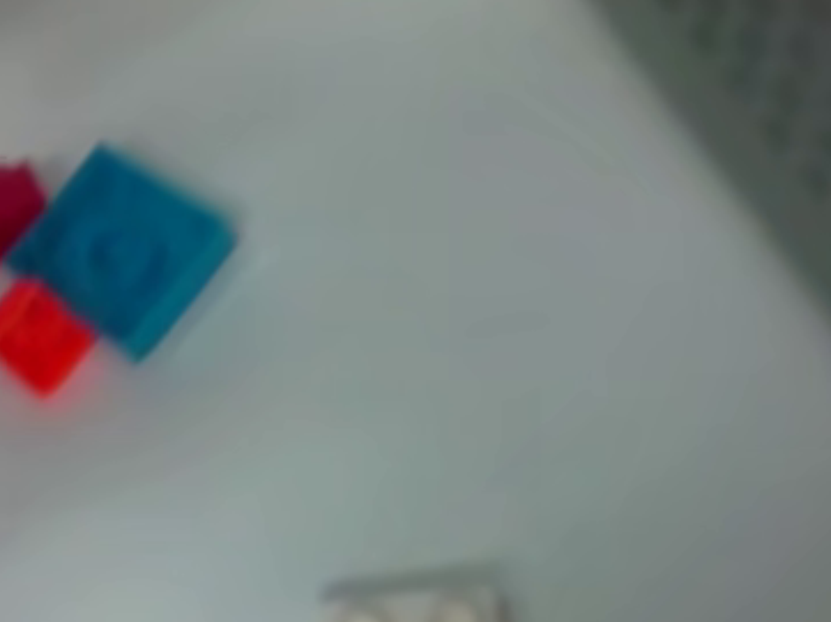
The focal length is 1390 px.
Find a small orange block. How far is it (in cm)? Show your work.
Position in the image: (33, 335)
Edge pixels: (10, 369), (61, 304)
Span in pixels = sqrt((61 - 10)^2 + (369 - 304)^2) = 83 px
Real span: about 1.6 cm
Depth = focal length * real span / span in pixels = 1390 * 1.6 / 83 = 26.8 cm
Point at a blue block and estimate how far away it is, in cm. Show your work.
Position in the image: (125, 247)
Edge pixels: (57, 198), (194, 300)
Span in pixels = sqrt((194 - 57)^2 + (300 - 198)^2) = 171 px
Real span: about 3.3 cm
Depth = focal length * real span / span in pixels = 1390 * 3.3 / 171 = 26.8 cm
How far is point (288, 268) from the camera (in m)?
0.270
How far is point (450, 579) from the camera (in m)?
0.247
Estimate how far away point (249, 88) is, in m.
0.284
